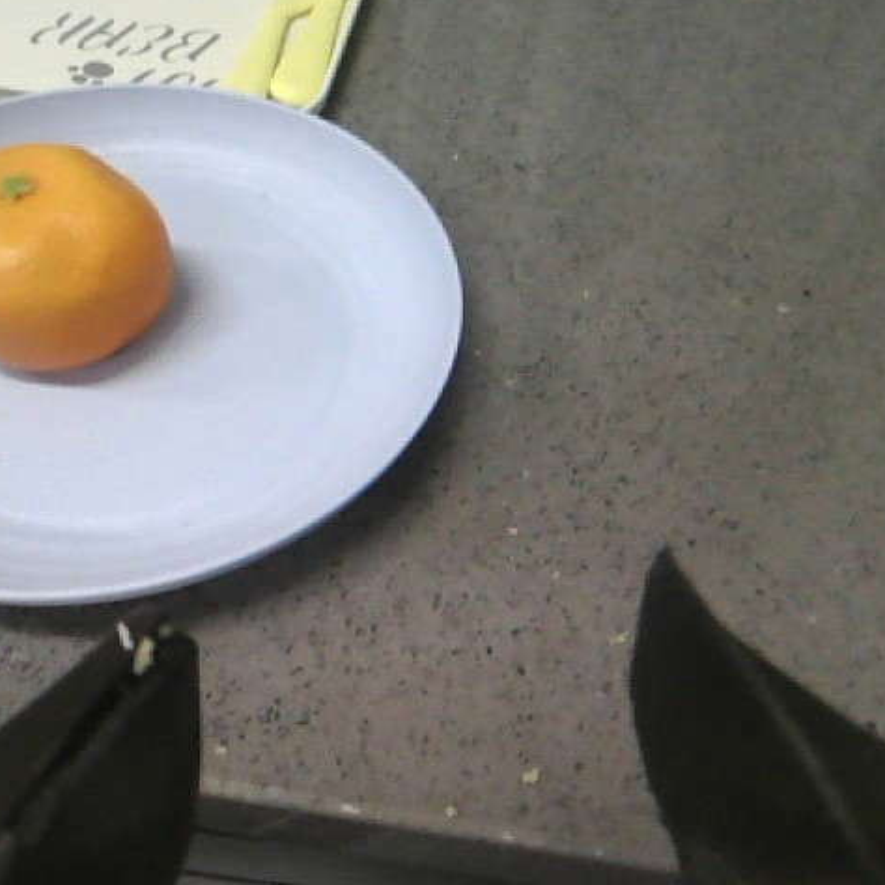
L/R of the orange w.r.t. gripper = Left
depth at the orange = 10.6 inches
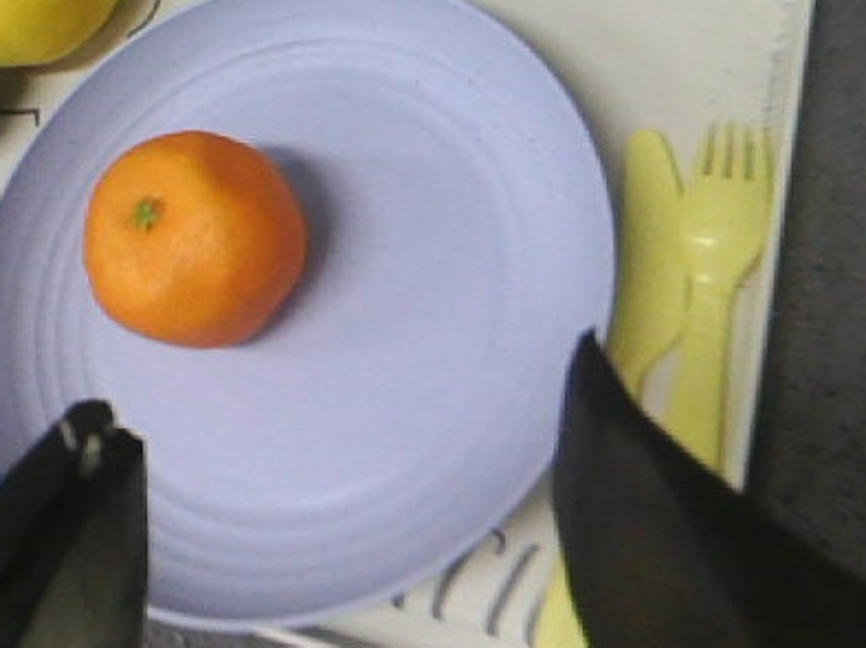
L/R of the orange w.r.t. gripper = Left
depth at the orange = 12.7 inches
